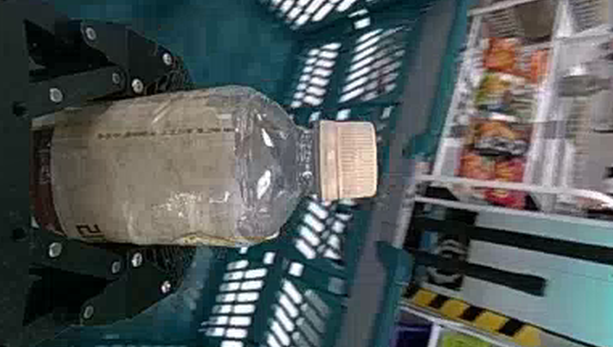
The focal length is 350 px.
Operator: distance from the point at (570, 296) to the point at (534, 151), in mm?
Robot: 1057mm
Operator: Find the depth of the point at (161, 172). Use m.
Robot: 0.135m
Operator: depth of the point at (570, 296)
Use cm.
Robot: 155.3cm
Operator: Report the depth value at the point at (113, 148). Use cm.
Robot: 14.1cm
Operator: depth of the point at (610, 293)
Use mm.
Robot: 1457mm
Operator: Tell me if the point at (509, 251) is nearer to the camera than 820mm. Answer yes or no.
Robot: No
